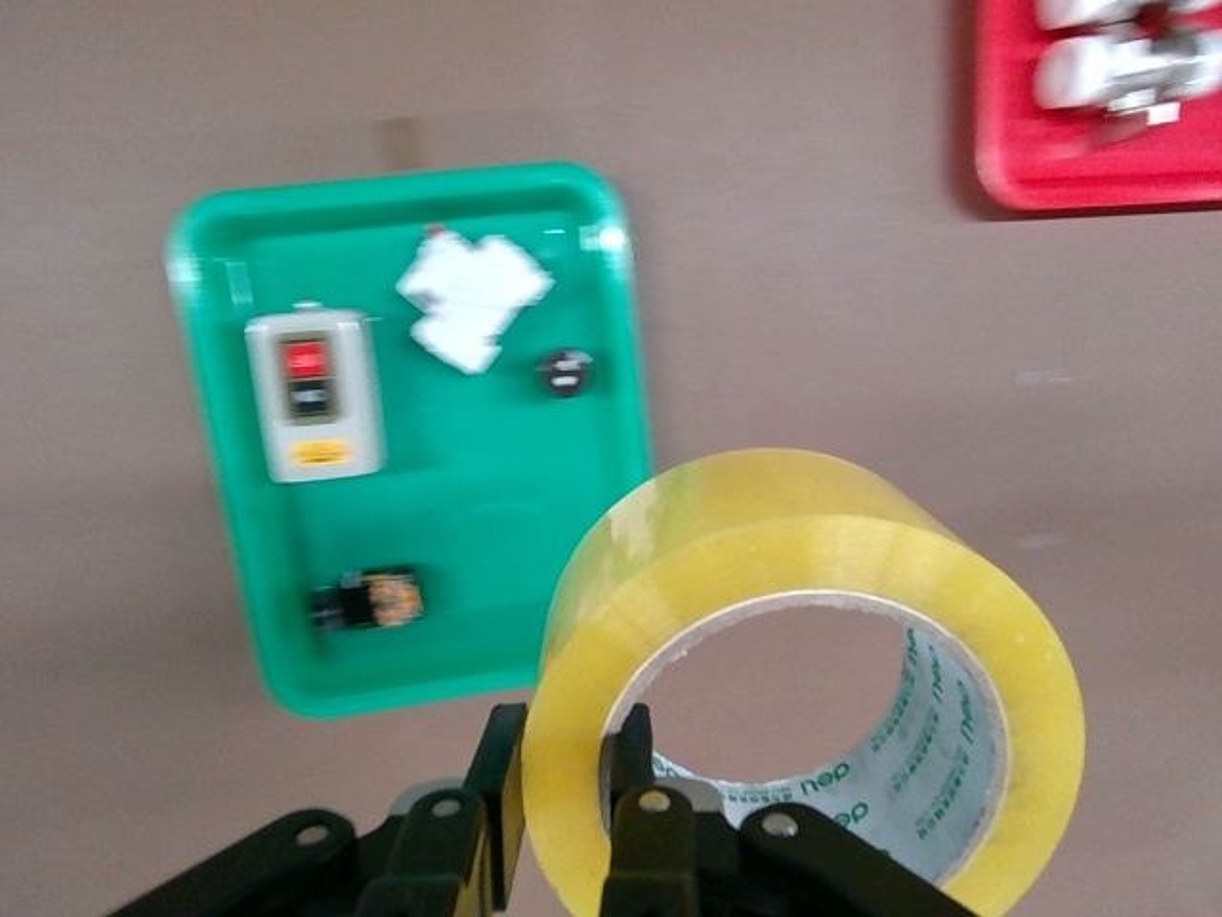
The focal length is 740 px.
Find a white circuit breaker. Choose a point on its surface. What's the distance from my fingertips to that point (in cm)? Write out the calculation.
Where the fingertips would meet: at (570, 746), depth ~ 16.4 cm
White circuit breaker: at (312, 354), depth ~ 42.1 cm
Ahead = object depth - fingertip depth = 42.1 - 16.4 = 25.7 cm
Right of the fingertips ~ -16.4 cm
Down from the fingertips ~ -12.6 cm
Total distance = sqrt(ahead**2 + right**2 + down**2) = sqrt(25.7**2 + (-16.4)**2 + (-12.6)**2) = 33.0 cm
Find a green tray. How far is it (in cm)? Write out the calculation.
Pixel: (499, 472)
Opposite edges: (392, 178), (440, 698)
Size in pixels = sqrt((440 - 392)**2 + (698 - 178)**2) = 522 px
True size ~ 33.3 cm
Distance from the camera = focal length * true size / size in pixels = 740 * 33.3 / 522 = 47.2 cm
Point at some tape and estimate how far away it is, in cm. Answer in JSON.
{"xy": [965, 778], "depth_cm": 15.4}
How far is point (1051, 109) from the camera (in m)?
0.505
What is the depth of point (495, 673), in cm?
50.0
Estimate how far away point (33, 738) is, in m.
0.488
